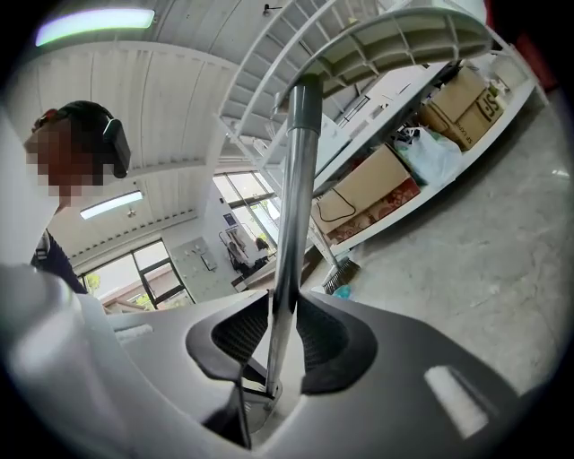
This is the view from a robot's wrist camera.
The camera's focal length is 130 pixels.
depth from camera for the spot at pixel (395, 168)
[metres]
0.49 metres
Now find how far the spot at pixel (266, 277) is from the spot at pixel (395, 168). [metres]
1.94 metres
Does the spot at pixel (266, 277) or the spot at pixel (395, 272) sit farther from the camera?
The spot at pixel (266, 277)
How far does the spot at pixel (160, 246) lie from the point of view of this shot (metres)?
2.90 metres
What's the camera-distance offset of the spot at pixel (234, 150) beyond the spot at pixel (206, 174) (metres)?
1.79 metres
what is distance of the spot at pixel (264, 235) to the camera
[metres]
5.11 metres
